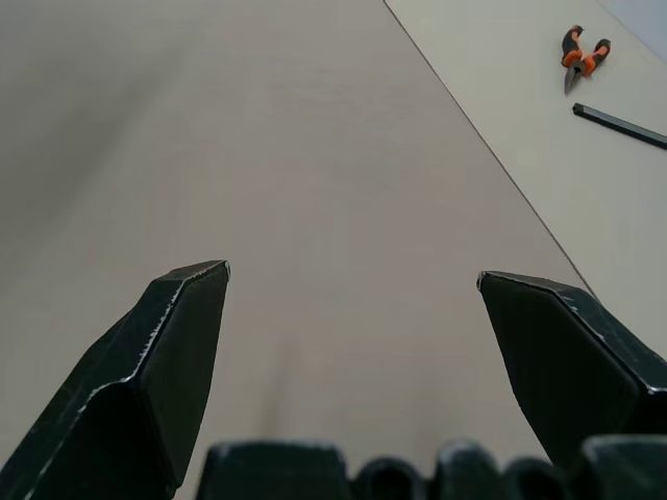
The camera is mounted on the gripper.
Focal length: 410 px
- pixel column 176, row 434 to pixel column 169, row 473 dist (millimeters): 6
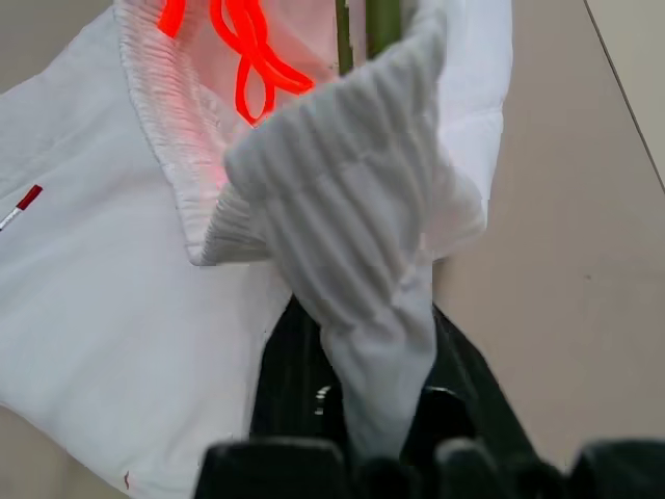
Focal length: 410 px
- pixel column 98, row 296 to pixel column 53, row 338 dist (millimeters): 24
